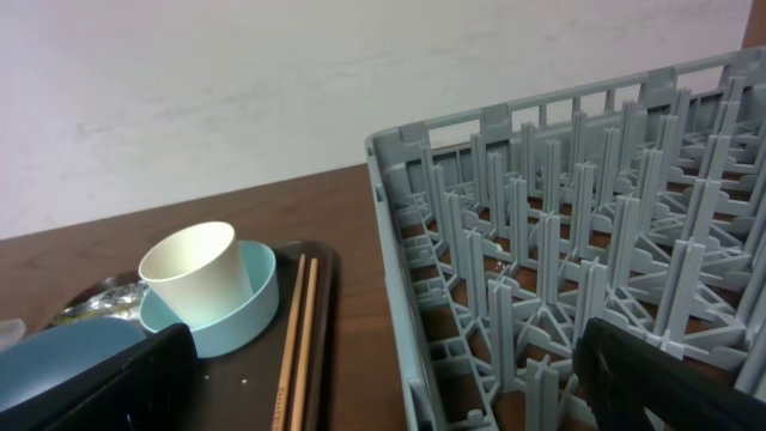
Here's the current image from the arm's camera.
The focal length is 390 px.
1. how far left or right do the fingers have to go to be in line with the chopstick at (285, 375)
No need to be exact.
It's 7 centimetres left.
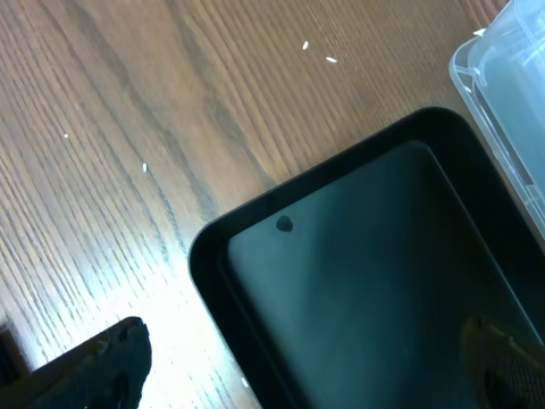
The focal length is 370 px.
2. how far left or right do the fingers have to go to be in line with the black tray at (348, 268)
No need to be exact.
It's 3 centimetres right.
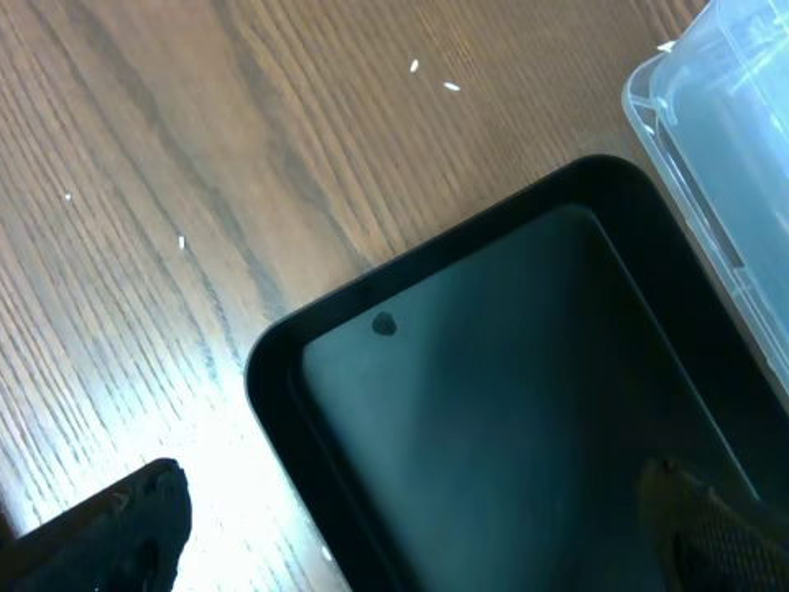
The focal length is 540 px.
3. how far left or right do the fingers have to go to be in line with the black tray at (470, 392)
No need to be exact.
It's 3 centimetres right.
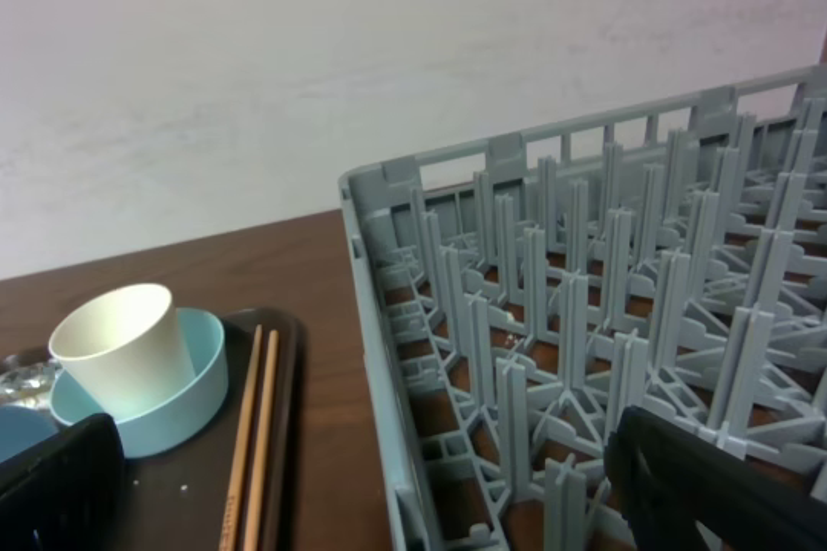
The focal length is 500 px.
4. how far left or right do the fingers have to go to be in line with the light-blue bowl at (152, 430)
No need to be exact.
It's 13 centimetres left.
